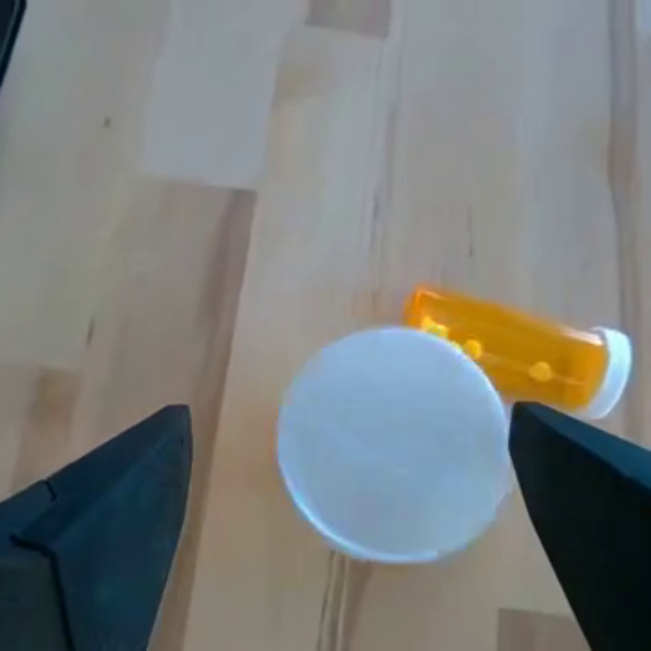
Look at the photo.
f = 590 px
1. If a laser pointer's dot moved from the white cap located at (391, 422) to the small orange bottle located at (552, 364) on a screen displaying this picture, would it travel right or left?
right
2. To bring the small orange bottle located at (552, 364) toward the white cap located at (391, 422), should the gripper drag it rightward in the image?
no
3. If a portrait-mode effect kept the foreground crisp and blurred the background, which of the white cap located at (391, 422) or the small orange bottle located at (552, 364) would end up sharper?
the white cap
